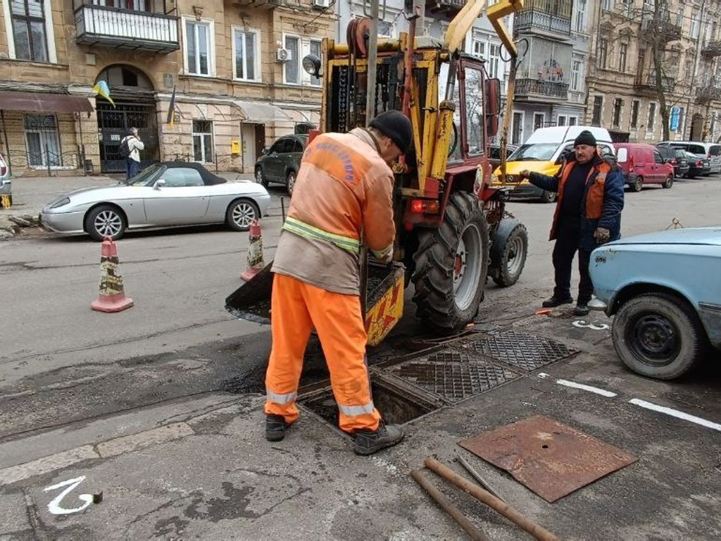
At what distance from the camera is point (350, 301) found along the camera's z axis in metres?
3.26

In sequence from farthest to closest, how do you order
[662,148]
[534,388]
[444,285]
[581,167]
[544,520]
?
[662,148] → [581,167] → [444,285] → [534,388] → [544,520]

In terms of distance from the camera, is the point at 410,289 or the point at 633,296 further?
the point at 410,289

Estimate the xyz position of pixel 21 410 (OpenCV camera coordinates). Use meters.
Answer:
(-2.33, 0.96, 3.86)

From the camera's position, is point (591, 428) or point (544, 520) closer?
point (544, 520)

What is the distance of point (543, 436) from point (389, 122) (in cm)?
216

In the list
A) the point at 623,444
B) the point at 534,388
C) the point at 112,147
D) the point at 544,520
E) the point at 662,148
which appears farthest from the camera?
the point at 662,148

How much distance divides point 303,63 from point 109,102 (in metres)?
17.1

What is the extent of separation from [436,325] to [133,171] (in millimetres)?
14148

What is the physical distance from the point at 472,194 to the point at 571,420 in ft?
8.35

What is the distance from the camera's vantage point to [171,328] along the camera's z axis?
562cm

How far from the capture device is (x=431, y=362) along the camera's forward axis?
15.5ft

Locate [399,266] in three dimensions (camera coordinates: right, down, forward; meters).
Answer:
(0.32, -0.03, 4.58)

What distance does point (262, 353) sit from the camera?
4991mm

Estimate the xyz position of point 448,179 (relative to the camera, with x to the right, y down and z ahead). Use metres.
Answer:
(0.80, -0.82, 5.07)

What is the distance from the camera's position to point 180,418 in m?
3.74

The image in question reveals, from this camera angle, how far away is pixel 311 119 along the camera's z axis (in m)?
24.6

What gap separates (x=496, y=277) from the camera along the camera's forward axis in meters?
7.44

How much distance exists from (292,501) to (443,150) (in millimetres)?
3182

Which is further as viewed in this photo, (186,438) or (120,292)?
(120,292)

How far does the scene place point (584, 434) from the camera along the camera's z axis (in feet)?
11.6

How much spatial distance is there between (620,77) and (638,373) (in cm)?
4096

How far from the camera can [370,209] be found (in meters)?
3.29
